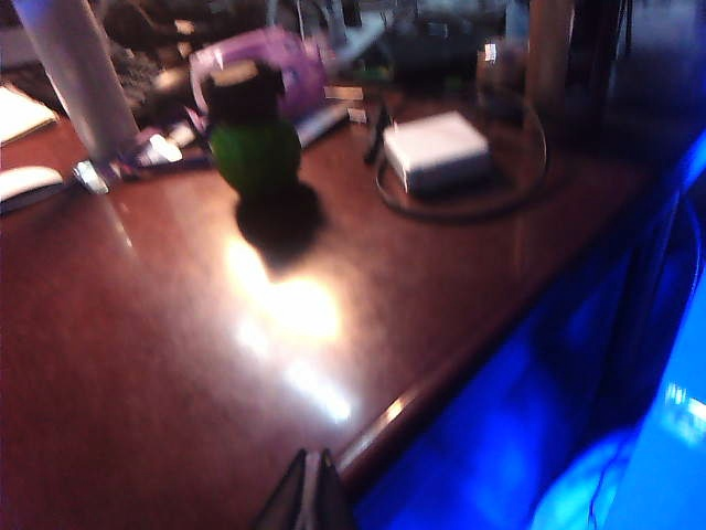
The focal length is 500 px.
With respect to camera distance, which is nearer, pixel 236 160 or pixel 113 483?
pixel 113 483

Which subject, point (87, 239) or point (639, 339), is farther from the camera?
point (639, 339)

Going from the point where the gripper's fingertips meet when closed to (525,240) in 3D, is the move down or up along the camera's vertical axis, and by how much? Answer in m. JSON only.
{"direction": "up", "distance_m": 0.054}

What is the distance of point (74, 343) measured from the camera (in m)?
0.342

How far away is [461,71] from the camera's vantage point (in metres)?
0.634

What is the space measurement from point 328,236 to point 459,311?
0.135 m

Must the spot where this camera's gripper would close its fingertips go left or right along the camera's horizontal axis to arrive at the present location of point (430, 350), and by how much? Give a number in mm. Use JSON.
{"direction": "right", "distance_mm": 51}

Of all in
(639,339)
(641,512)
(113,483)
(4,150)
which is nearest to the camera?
(113,483)

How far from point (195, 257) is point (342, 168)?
0.173 metres

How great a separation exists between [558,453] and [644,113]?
55.9 centimetres

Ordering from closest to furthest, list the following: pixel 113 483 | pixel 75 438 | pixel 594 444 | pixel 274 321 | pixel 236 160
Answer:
pixel 113 483, pixel 75 438, pixel 274 321, pixel 236 160, pixel 594 444

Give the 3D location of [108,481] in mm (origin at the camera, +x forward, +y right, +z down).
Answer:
(254, -126, 110)

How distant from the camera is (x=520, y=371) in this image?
0.330m

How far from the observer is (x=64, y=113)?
2.417 ft

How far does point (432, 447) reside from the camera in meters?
0.276

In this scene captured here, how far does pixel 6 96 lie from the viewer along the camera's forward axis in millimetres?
825

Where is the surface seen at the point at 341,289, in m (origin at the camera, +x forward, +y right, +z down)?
(0.350, -0.013, 0.019)

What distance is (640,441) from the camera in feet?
1.468

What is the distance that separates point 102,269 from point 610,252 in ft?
1.309

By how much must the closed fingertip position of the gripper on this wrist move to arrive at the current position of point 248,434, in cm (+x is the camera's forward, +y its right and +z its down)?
(16.9, -4.9, 5.3)

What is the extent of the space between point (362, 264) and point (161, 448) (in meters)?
0.178

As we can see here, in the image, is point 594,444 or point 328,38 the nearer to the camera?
point 328,38

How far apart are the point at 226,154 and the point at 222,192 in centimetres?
6.5

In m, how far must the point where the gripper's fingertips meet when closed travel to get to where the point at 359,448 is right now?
0.165

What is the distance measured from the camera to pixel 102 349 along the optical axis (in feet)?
1.095

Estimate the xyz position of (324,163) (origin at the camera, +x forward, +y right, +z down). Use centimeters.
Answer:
(51.0, -3.5, -10.1)

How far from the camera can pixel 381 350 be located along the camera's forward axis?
0.299m
